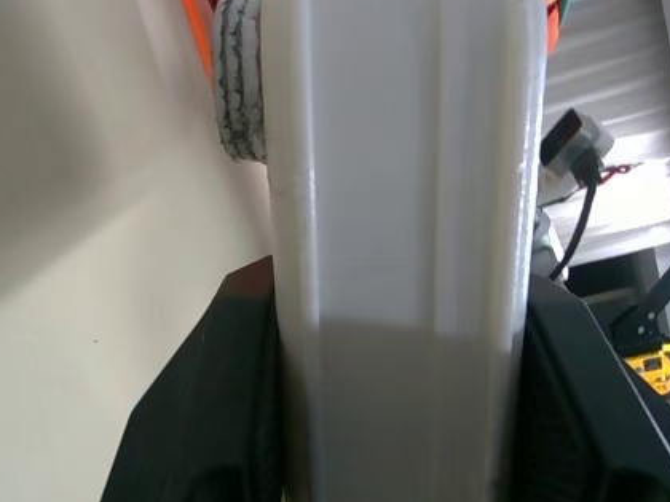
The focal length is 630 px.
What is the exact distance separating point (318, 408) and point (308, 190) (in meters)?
0.024

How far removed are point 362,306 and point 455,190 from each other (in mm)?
15

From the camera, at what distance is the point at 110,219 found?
19.2 centimetres

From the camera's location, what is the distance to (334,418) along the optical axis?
0.229 feet

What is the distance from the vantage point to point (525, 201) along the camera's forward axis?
65 millimetres

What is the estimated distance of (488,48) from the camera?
64mm

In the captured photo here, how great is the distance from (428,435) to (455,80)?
38mm

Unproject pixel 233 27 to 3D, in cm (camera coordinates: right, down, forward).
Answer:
(-1.2, -2.6, 7.1)

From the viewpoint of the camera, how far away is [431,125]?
6.5cm

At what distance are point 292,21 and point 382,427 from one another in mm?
45

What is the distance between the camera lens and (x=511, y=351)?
6.8cm

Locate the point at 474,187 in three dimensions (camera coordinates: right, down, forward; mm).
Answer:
(14, -7, 64)

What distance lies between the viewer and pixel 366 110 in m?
0.065

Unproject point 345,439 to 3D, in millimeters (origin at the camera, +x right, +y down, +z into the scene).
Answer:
(1, 21, 71)

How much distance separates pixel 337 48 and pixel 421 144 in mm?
13

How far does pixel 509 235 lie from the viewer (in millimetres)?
65

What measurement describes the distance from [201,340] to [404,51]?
3.7 centimetres

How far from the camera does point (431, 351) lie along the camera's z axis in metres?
0.067
